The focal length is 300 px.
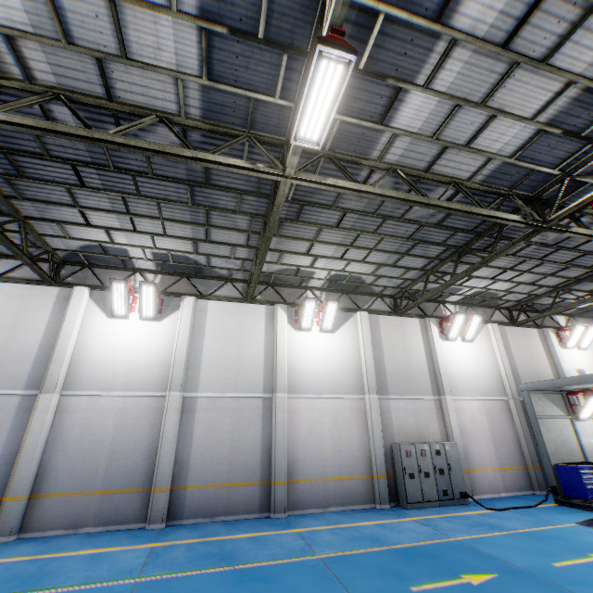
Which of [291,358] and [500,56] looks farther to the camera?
[291,358]

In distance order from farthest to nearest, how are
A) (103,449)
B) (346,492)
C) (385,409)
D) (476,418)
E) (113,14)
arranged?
(476,418)
(385,409)
(346,492)
(103,449)
(113,14)

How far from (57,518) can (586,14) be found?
1715 centimetres

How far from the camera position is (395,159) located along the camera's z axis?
7684 mm

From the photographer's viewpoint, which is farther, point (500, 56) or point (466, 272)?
point (466, 272)

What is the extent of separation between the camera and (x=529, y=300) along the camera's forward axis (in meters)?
16.3

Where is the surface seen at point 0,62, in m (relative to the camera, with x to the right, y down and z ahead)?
(-5.53, -4.37, 5.54)

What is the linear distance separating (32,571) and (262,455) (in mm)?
6443

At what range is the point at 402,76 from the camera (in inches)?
230

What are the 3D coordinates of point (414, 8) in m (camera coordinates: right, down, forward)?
(1.95, -4.76, 4.90)

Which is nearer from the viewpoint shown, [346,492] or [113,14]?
[113,14]

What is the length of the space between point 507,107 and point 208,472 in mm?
13468

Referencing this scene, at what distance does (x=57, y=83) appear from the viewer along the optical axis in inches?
232

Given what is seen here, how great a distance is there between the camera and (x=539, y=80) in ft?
19.5

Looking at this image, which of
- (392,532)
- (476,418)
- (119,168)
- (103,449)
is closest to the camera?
(119,168)

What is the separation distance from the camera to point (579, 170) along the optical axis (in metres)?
7.85

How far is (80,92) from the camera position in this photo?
19.8 ft

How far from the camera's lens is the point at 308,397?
488 inches

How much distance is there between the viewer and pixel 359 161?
751cm

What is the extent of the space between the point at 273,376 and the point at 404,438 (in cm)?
628

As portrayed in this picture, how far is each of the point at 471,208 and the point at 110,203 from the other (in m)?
10.4

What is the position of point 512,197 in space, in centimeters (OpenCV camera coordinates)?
(632, -288, 866)

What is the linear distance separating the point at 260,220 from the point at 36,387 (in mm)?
9564
